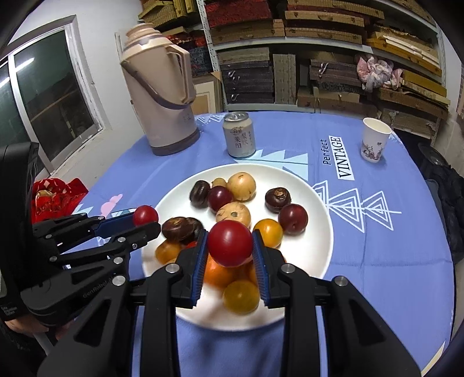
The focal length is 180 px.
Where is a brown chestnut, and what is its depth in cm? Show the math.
Pixel: (277, 197)
Endpoints: (266, 207), (287, 189)
Apparent span = √((287 − 266)² + (207 − 189)²) = 28 px
Actual span ≈ 4.0 cm
Distance from the camera = focal length × actual span ÷ apparent span = 180 × 4.0 ÷ 28 = 25.7 cm
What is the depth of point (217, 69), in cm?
115.8
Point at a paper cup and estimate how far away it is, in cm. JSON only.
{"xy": [376, 134], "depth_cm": 25.6}
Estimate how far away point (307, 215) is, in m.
0.214
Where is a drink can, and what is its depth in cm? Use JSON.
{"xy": [237, 126], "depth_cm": 34.0}
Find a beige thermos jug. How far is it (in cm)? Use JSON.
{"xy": [157, 70], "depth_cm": 32.7}
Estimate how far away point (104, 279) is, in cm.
7.6
